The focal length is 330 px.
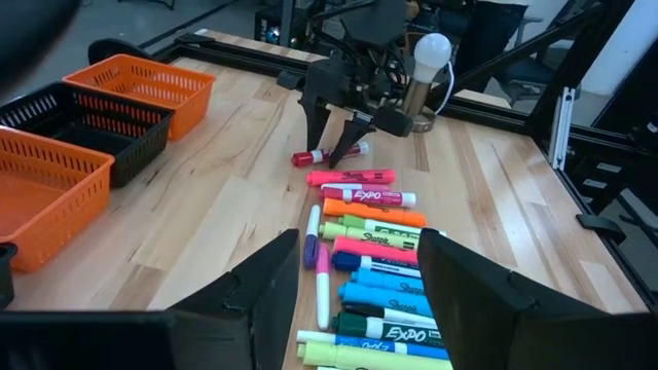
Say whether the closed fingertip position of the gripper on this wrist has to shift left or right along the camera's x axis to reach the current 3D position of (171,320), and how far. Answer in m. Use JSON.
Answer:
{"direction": "left", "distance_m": 0.027}

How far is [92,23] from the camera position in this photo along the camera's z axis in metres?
2.969

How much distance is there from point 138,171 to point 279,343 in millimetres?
366

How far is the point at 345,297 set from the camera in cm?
29.5

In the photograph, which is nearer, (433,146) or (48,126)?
(48,126)

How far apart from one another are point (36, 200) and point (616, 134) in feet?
3.193

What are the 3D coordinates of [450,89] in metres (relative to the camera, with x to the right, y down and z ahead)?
(0.223, -0.183, 0.618)

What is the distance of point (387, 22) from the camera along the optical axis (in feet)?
1.067

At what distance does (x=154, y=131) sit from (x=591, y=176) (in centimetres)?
81.0

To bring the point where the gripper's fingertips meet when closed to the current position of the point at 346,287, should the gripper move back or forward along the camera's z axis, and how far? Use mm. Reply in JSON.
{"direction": "forward", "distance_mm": 191}

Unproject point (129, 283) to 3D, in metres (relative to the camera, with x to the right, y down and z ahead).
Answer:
(-0.172, 0.081, 0.281)

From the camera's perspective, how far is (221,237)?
33.6 centimetres

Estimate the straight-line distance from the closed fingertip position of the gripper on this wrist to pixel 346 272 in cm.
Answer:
23.0

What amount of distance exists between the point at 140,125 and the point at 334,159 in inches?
9.81

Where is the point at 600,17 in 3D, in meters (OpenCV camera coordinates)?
(0.437, -0.275, 0.534)

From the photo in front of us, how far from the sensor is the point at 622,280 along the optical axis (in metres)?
0.393

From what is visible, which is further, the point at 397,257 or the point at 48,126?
the point at 48,126

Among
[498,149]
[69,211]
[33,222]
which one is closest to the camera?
[33,222]

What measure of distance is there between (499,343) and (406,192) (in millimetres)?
392

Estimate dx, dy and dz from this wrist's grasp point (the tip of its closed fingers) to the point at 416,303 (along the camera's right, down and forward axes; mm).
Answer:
(66, 84, 187)

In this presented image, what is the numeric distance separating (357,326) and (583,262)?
12.53 inches

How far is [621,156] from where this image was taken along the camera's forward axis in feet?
2.160

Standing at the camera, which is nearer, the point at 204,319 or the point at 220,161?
the point at 204,319

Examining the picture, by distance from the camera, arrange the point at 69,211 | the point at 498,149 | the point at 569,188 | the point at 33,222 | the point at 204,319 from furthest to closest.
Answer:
the point at 498,149 > the point at 569,188 > the point at 69,211 > the point at 33,222 > the point at 204,319

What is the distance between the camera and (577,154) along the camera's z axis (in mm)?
671

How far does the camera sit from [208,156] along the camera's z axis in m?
0.433

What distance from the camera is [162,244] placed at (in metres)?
0.317
